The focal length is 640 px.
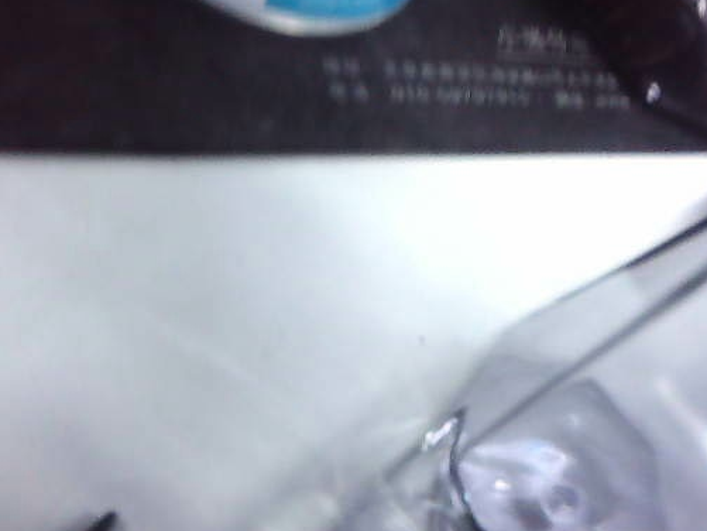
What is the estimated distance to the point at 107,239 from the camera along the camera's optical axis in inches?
4.72

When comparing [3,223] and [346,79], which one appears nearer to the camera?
[3,223]

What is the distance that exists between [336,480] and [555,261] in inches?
3.15

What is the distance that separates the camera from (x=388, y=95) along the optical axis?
0.160m

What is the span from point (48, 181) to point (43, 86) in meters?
0.020

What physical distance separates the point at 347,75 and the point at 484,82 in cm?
4.2

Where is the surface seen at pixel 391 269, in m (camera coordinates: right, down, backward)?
(0.008, 0.001, -0.141)

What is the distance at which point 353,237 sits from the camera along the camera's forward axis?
141 mm

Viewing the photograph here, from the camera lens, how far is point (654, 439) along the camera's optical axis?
0.491 ft

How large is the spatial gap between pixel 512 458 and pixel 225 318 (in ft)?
0.217

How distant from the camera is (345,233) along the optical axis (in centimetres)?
14.1

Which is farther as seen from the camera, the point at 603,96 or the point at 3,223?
the point at 603,96

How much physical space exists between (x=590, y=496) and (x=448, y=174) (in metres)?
0.080

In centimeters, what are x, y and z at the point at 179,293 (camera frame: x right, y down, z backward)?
(-3.3, 0.5, -12.1)

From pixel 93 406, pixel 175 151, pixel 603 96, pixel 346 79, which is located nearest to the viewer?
pixel 93 406

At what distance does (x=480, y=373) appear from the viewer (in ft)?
0.456

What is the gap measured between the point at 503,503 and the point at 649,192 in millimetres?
105

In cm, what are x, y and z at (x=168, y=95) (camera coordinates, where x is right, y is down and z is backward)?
(-3.9, -3.6, -13.6)

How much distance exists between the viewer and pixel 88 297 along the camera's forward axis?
0.375 ft

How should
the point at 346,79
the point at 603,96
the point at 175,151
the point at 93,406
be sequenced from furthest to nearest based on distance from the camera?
the point at 603,96, the point at 346,79, the point at 175,151, the point at 93,406

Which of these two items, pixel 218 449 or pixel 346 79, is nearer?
pixel 218 449

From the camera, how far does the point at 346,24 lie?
0.156 m

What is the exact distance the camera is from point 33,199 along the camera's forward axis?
0.386 feet
